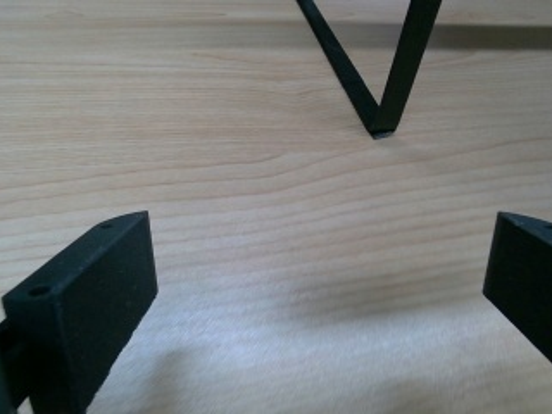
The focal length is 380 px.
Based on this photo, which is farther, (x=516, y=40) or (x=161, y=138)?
(x=516, y=40)

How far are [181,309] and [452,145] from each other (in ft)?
0.412

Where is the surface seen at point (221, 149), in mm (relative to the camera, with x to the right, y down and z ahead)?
(-20, -22, 141)

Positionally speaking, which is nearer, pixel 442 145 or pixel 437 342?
pixel 437 342

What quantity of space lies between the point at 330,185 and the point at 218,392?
3.01 inches

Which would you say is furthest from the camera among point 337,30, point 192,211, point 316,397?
point 337,30

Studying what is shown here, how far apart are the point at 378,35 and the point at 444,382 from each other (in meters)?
0.196

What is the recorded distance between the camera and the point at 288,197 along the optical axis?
0.128 meters

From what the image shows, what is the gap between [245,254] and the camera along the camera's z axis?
111 millimetres

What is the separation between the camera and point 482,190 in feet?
0.454

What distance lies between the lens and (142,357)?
0.294ft

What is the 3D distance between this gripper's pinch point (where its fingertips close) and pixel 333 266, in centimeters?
1.2

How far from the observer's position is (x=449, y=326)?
0.332 ft

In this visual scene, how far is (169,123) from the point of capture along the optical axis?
0.489 feet

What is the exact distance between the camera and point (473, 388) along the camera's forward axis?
0.298ft

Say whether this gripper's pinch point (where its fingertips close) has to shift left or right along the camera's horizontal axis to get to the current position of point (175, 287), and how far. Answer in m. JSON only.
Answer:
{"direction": "left", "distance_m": 0.039}

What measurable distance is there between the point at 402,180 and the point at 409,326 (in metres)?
0.058

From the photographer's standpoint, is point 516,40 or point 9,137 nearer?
point 9,137

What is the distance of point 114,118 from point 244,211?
7.0 centimetres

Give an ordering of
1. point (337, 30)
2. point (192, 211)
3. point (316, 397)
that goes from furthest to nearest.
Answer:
point (337, 30)
point (192, 211)
point (316, 397)

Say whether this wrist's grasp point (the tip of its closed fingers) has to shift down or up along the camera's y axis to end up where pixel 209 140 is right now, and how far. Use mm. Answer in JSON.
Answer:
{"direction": "up", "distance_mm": 33}

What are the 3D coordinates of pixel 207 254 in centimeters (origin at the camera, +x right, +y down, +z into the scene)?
(-2.0, 1.4, 11.0)

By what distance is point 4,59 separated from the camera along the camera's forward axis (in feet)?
0.556

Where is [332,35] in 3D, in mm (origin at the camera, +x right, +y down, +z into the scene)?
(32, -97, 210)

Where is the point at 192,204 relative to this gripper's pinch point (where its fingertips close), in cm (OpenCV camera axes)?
(-3.8, -0.8, 0.9)

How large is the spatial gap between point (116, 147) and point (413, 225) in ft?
0.356

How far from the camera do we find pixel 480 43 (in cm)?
22.7
